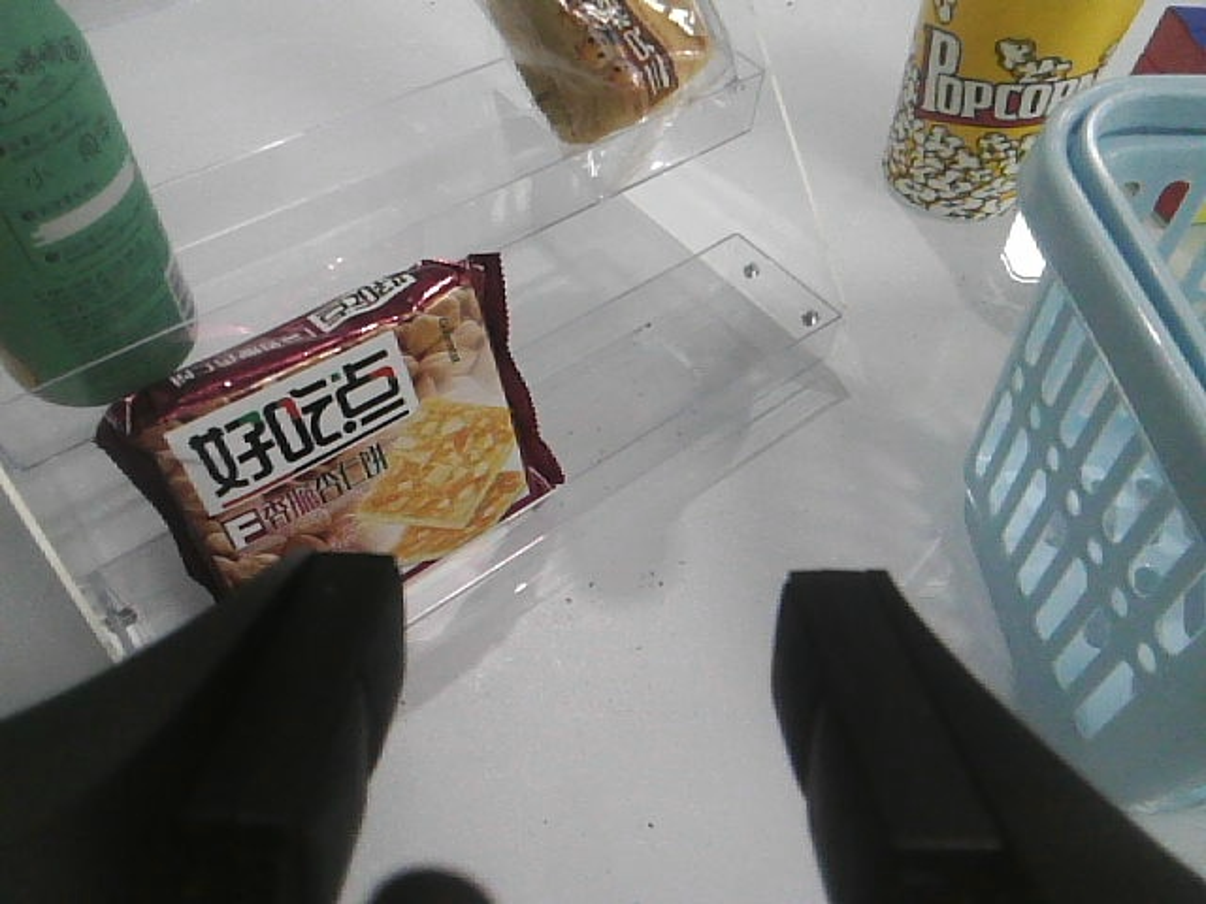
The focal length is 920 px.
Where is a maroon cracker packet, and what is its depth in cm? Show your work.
Pixel: (370, 424)
Endpoints: (172, 529), (516, 371)
Apparent size = √((516 − 172)² + (529 − 371)²) = 379 px
Physical size ≈ 13.4 cm
Distance = focal length × physical size ÷ apparent size = 920 × 13.4 ÷ 379 = 32.5 cm
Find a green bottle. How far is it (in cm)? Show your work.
Pixel: (95, 296)
Endpoints: (97, 70), (97, 403)
Apparent size = 403 − 70 = 333 px
Physical size ≈ 10.5 cm
Distance = focal length × physical size ÷ apparent size = 920 × 10.5 ÷ 333 = 29.0 cm
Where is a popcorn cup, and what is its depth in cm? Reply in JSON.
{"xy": [994, 64], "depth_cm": 47.7}
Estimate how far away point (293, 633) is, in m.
0.096
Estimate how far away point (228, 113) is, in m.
0.607
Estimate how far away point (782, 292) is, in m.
0.517
